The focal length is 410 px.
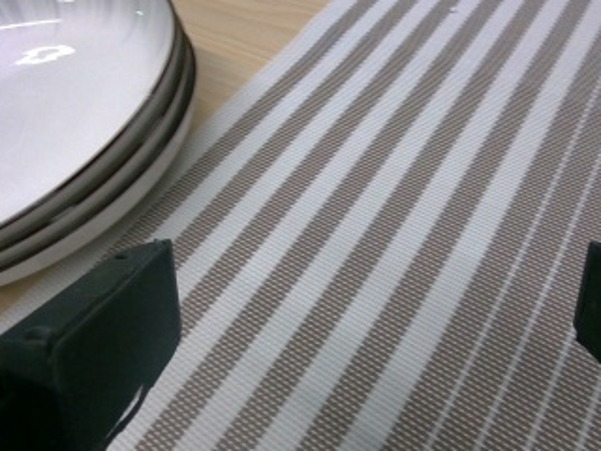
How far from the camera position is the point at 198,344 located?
6.04 inches

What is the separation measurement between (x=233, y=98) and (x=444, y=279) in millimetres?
145

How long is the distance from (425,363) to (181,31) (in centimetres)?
17.0

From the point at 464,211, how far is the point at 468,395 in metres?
0.072

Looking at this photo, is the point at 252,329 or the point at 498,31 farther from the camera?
the point at 498,31

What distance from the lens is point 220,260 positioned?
0.171 meters

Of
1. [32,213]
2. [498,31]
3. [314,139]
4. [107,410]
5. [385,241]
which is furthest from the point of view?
[498,31]

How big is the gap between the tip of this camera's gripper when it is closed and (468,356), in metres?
0.058

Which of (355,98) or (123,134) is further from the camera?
(355,98)

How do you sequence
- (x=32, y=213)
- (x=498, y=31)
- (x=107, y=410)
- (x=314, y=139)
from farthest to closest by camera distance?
1. (x=498, y=31)
2. (x=314, y=139)
3. (x=32, y=213)
4. (x=107, y=410)

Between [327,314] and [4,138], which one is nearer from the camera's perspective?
[327,314]

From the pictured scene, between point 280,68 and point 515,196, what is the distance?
0.467ft

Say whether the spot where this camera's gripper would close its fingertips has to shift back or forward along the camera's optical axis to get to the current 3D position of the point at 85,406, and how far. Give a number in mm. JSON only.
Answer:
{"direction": "back", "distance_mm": 49}

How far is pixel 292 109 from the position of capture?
0.692 ft

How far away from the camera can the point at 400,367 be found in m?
0.137

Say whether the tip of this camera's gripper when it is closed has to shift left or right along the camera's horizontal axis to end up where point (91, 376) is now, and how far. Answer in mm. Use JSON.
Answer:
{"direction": "left", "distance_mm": 50}

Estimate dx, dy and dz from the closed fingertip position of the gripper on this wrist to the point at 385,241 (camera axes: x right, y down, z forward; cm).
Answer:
(1.5, -0.2, 5.2)

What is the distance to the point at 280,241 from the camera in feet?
0.560

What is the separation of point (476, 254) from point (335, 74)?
0.411 feet

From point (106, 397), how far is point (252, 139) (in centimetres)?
15.5

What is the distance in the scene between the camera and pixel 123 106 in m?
0.214

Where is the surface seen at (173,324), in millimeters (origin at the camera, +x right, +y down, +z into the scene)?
(-25, 20, 84)

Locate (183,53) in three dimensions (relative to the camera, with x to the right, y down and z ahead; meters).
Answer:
(-0.049, -0.073, 0.178)

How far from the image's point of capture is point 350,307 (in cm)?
15.1

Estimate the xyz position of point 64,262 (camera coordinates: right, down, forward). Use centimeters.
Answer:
(-10.0, 1.6, 18.3)

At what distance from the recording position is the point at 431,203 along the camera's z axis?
16.8 cm

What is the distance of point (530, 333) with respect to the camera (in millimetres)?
134
